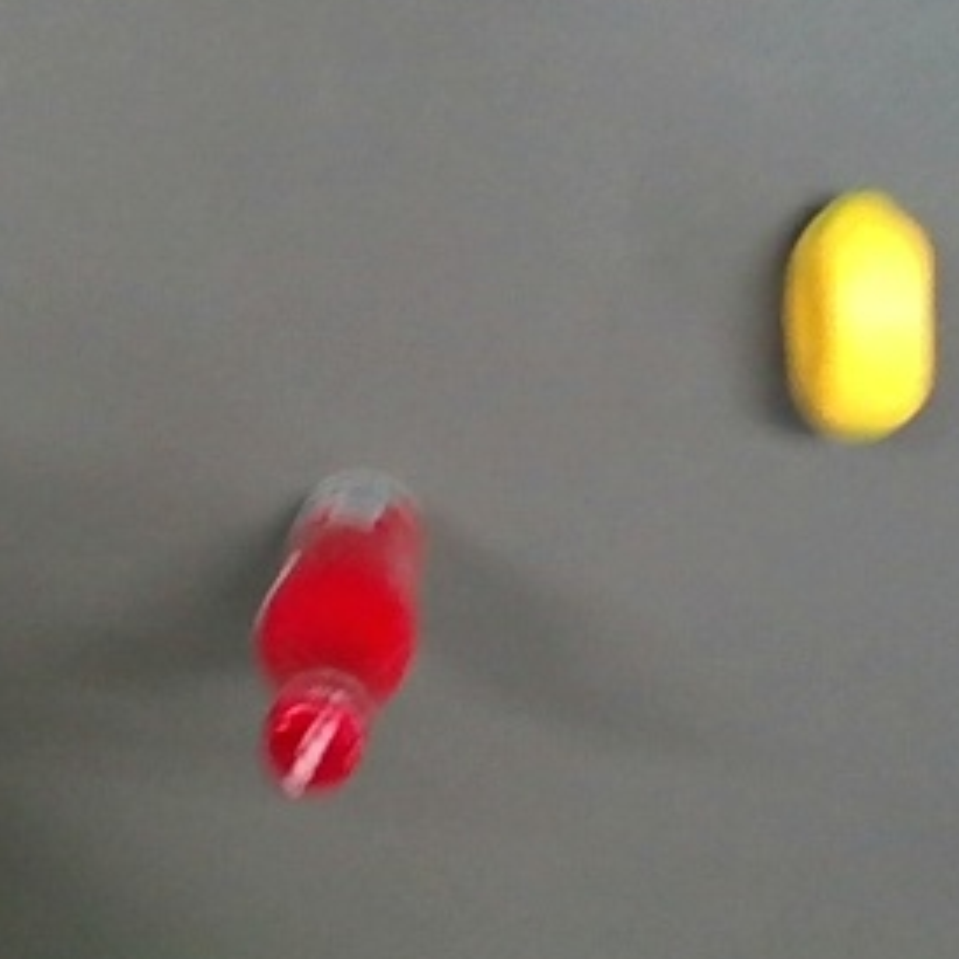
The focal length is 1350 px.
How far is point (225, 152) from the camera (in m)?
0.50
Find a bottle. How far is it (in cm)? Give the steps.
Position in the image: (341, 617)
Endpoints: (256, 630), (414, 637)
Size in the image = √((414 - 256)² + (637 - 630)²) = 158 px
True size ≈ 5.2 cm
Depth = focal length × true size / size in the image = 1350 × 5.2 / 158 = 44.4 cm
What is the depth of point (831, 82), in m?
0.48
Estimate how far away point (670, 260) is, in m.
0.51
